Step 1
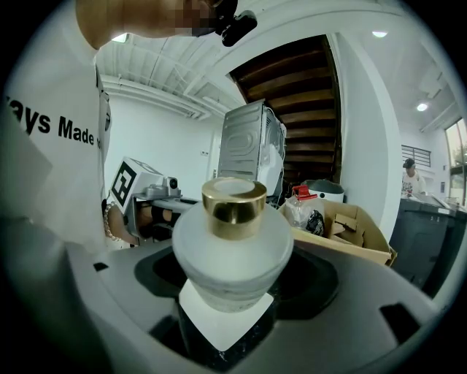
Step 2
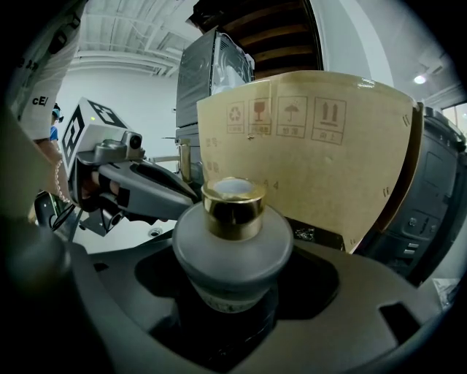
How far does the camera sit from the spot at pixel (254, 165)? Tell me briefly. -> Roughly 24 centimeters from the viewpoint.
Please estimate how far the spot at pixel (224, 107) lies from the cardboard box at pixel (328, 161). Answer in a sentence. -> It's about 25 centimeters.
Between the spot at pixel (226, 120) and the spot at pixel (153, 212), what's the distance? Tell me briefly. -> Looks like 25 centimeters.
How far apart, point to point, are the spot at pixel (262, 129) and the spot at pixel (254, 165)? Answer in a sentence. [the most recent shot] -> I get 8 centimeters.
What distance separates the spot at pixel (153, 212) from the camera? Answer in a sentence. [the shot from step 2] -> It's roughly 9 centimeters from the lens.
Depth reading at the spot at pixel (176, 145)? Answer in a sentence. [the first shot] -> I'd say 204 centimeters.
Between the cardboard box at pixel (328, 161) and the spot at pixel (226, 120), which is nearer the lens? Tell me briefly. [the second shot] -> Going with the cardboard box at pixel (328, 161).
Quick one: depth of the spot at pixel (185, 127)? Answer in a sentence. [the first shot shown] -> Its depth is about 212 centimeters.
